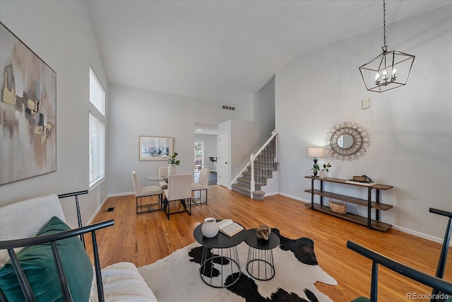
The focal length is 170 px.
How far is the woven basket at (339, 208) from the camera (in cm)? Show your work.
Endpoints: (329, 206), (346, 209)
Actual size: about 37.3 cm
Apparent size = sqrt((346 - 329)^2 + (209 - 206)^2) = 17 px
Distance = focal length * actual size / apparent size = 170 * 37.3 / 17 = 373.0 cm
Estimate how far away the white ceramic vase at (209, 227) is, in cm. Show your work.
Endpoints: (210, 217), (210, 238)
Actual size: about 21.1 cm
Apparent size = 238 - 217 = 21 px
Distance = focal length * actual size / apparent size = 170 * 21.1 / 21 = 170.8 cm
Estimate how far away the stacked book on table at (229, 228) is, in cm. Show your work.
Endpoints: (219, 221), (238, 233)
Actual size: about 24.3 cm
Apparent size = sqrt((238 - 219)^2 + (233 - 221)^2) = 22 px
Distance = focal length * actual size / apparent size = 170 * 24.3 / 22 = 187.8 cm
